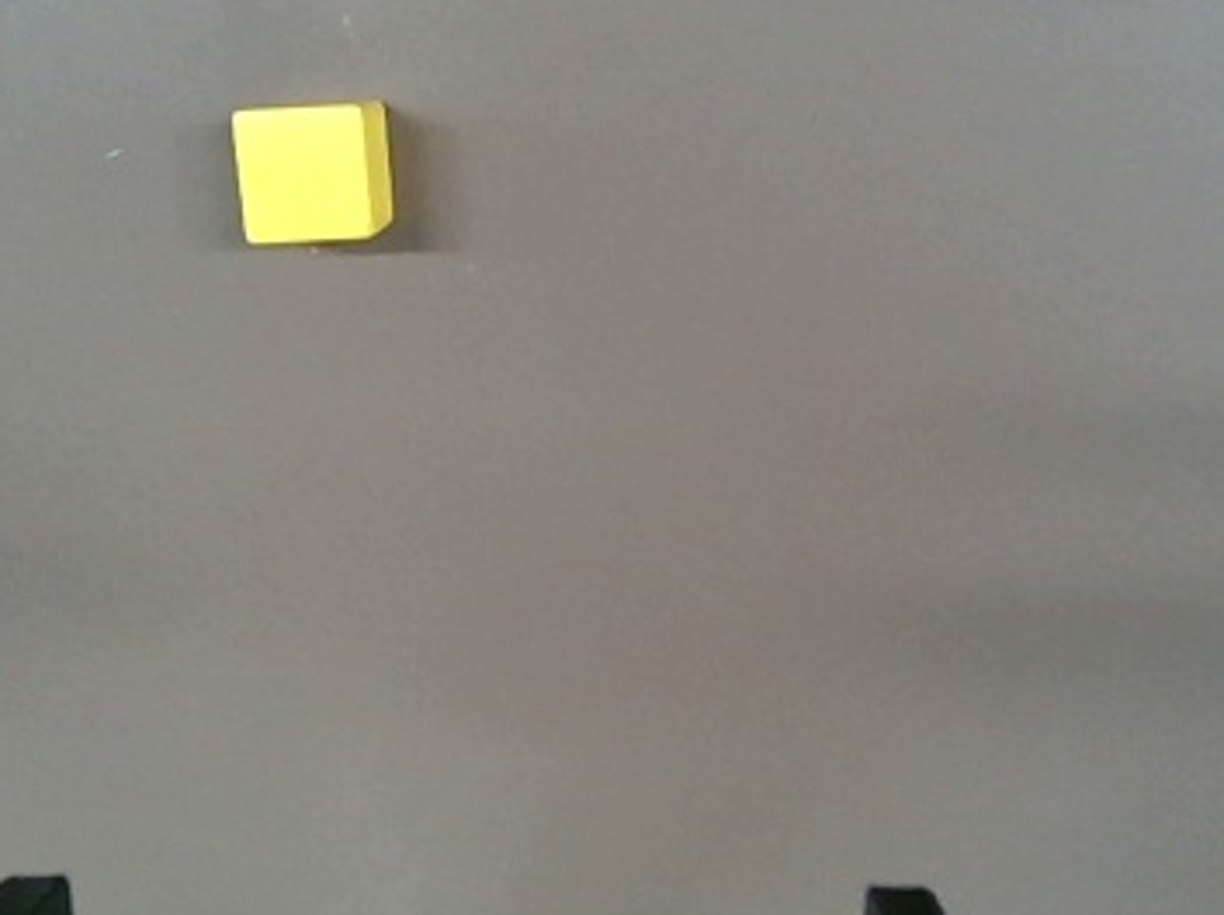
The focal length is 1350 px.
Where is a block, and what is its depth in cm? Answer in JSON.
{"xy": [310, 171], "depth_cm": 50.4}
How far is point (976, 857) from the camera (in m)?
0.623
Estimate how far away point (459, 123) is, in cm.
54.2
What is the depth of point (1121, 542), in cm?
57.6
